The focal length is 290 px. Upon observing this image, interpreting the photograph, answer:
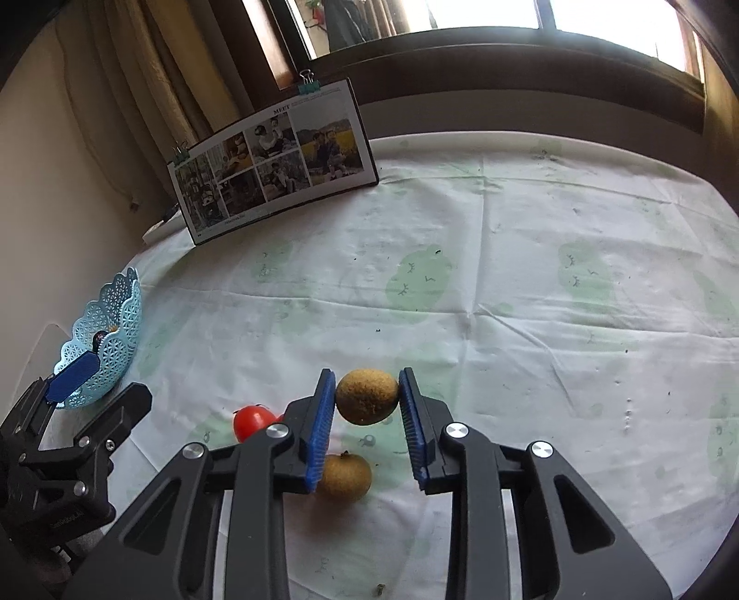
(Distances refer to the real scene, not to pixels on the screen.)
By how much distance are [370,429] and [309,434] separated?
2.66 inches

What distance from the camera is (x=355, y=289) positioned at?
0.207 meters

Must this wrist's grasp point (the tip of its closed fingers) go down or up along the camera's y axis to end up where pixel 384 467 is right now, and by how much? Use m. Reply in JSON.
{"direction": "down", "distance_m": 0.041}

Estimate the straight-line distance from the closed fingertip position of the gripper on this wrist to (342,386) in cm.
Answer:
1.9

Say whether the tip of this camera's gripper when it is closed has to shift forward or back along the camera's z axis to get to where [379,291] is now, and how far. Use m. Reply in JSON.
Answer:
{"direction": "forward", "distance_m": 0.070}

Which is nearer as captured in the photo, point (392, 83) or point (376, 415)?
point (376, 415)

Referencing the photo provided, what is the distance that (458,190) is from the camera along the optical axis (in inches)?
10.33

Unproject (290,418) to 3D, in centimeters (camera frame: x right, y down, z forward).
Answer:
(-2.5, 3.7, 8.6)

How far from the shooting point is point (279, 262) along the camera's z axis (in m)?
0.262

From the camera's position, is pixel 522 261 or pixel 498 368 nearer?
pixel 498 368

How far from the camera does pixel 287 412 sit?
9.0cm

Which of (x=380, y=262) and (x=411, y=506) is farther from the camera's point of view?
(x=380, y=262)

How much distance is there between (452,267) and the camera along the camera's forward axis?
19.5 centimetres

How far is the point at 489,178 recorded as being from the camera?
26.3 centimetres

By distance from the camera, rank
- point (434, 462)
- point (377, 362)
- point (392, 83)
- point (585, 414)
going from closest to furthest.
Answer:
point (434, 462)
point (585, 414)
point (377, 362)
point (392, 83)

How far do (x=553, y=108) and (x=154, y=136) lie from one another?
3.591ft

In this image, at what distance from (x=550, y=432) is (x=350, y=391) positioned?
0.098 metres

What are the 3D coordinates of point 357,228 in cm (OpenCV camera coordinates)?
(-1.0, -7.1, 26.1)

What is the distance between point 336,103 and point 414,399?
0.329 metres

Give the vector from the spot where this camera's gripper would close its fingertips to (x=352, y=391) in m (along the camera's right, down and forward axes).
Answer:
(-0.007, -0.001, -0.017)

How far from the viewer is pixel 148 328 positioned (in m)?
0.266

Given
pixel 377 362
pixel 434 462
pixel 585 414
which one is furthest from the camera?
pixel 377 362

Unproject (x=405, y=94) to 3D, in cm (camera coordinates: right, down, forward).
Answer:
(8.9, -49.1, 52.6)

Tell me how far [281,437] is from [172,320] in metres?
0.265

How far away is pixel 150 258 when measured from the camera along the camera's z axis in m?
0.433

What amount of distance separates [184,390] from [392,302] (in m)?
0.178

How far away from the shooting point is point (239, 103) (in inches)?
24.19
